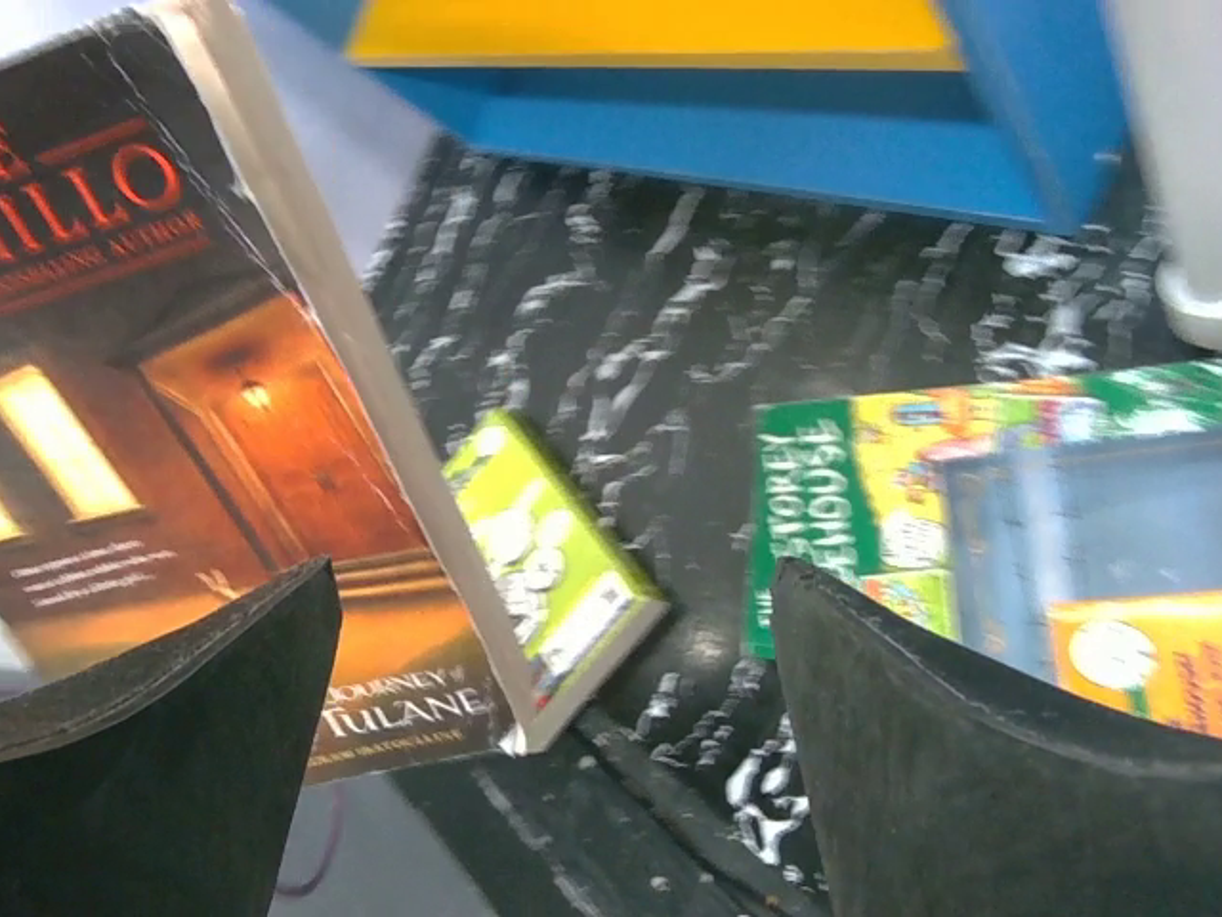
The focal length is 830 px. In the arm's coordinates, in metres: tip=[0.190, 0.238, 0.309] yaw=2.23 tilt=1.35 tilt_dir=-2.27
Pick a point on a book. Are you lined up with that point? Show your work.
Book: at (98, 358)
Where the gripper would land if it went straight down: (999, 702)
Gap right in the image ≈ -0.075 m
Gap up in the image ≈ 0.050 m
Image right, in the arm's axes = (cos(yaw), sin(yaw)) = (cos(2.23), sin(2.23)) = (-0.612, 0.790)
Image up, in the arm's axes = (-sin(yaw), cos(yaw)) = (-0.790, -0.612)
Move = gap right × image right + gap up × image up = -0.075 × (-0.612, 0.790) + 0.050 × (-0.790, -0.612) = (0.006, -0.090) m
Goal = tip + move = (0.190, 0.238) + (0.006, -0.090) = (0.196, 0.148) m
Distance to move = √(0.006² + (-0.090)²) = 0.090 m
Lined up (within 0.02 m)? 0.090 ≥ 0.02, so no
